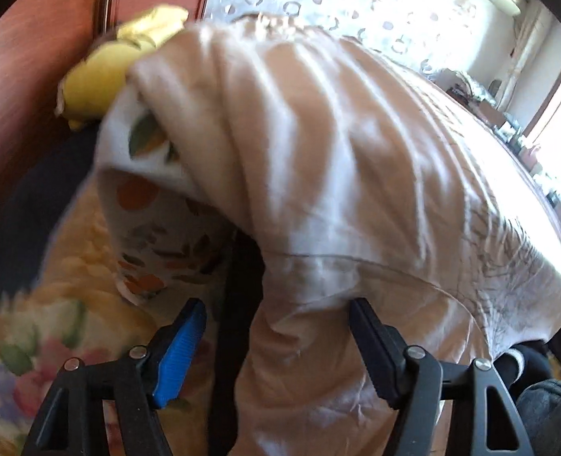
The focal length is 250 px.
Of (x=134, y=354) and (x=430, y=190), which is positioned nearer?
(x=134, y=354)

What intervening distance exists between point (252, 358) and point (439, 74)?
8.222ft

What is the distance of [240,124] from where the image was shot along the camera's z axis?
0.07 meters

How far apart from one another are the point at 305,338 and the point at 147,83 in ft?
0.40

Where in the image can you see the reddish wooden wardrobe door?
(11, 103)

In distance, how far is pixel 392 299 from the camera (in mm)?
106

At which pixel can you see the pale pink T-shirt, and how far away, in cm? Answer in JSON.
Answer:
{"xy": [323, 180], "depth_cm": 7.9}

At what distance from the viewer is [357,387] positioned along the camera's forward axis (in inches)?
3.75

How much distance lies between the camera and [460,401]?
50 mm

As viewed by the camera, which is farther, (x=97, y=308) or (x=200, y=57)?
(x=97, y=308)

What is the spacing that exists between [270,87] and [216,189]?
0.138 feet

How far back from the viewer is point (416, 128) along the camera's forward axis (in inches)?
4.67

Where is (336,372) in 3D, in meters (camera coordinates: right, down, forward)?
(0.026, 0.066, 0.100)

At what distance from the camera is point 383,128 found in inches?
3.88

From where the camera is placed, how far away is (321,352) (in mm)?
104

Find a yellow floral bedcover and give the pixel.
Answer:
(60, 334)

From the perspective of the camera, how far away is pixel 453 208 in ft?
0.34

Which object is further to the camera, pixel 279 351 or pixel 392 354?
pixel 279 351

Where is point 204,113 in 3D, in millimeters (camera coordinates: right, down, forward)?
(-25, -38, 75)

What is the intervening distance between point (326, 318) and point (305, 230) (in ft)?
0.15
